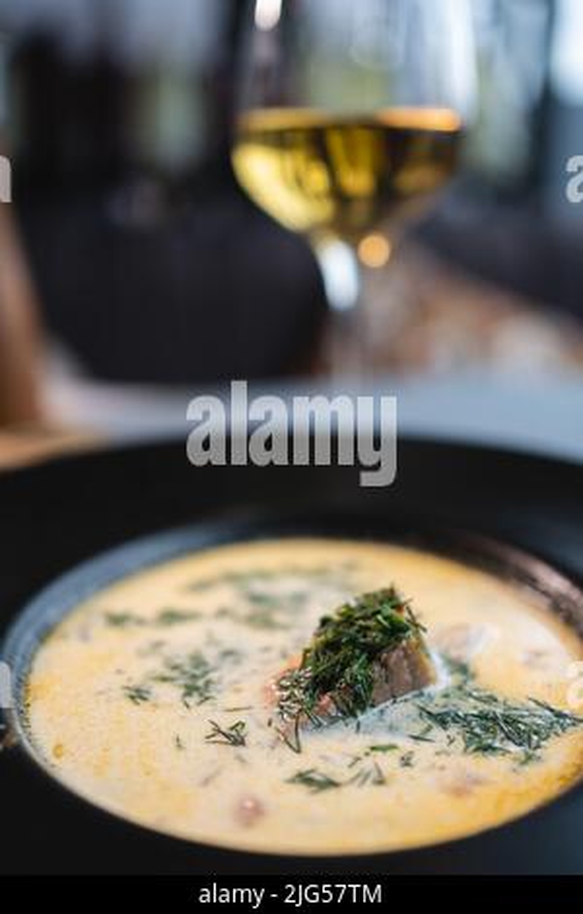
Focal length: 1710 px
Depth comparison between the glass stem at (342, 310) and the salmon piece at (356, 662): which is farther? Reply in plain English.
Of the glass stem at (342, 310) and the salmon piece at (356, 662), the more distant from the viewpoint is the glass stem.
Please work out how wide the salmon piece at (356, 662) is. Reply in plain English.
The salmon piece at (356, 662) measures 2.9 centimetres across.
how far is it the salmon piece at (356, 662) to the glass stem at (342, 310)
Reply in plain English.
Measured in 3D, the distance from the salmon piece at (356, 662) to the glass stem at (342, 310) is 30.6 centimetres.
